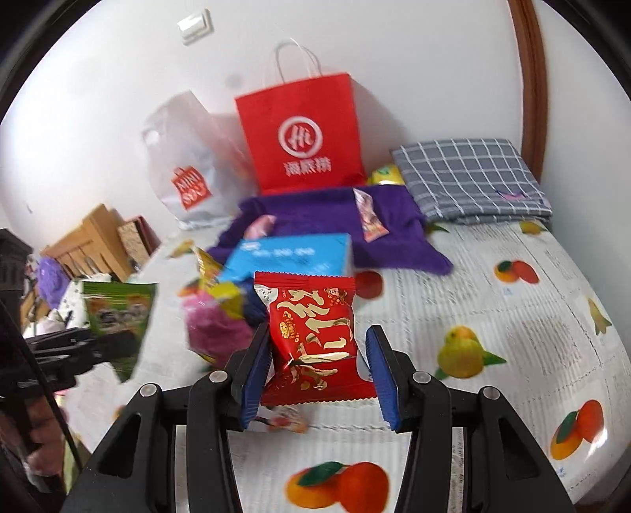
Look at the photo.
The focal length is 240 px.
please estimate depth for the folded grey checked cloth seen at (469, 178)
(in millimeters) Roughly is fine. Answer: Approx. 417 mm
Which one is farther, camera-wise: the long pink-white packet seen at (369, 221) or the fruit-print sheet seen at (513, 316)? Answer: The long pink-white packet
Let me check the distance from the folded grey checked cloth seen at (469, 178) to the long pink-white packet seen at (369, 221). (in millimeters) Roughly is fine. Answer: Approx. 263 mm
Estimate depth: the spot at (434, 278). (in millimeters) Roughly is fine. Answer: Approx. 293 mm
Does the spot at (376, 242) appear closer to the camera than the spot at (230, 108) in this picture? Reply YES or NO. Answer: YES
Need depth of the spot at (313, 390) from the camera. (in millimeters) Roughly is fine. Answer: Approx. 96 mm
